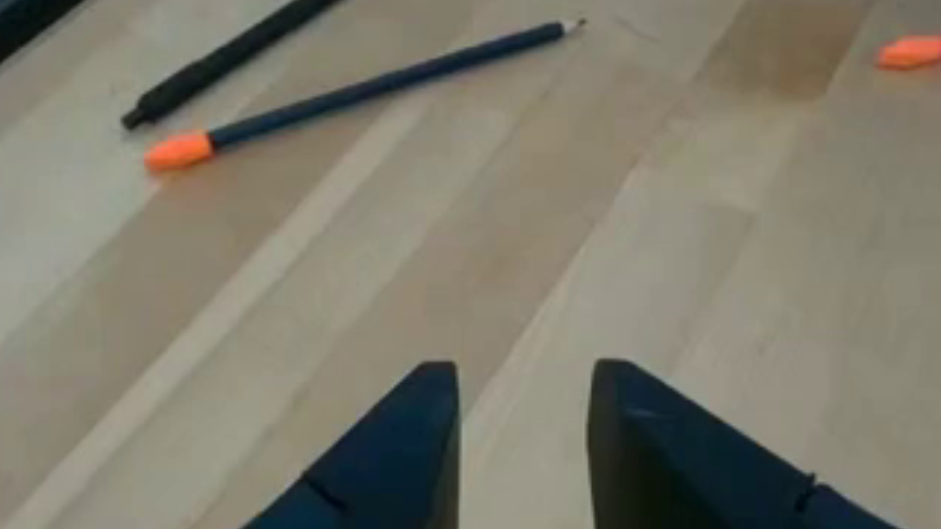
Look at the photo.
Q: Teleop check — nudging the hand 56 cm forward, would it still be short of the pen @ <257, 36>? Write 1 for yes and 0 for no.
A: 0
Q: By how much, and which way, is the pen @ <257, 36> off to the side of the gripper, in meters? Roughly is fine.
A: Around 0.08 m left.
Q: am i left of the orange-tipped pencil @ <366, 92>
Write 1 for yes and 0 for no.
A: 0
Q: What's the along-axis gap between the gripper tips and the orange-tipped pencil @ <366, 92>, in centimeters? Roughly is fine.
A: Roughly 28 cm ahead of the tips.
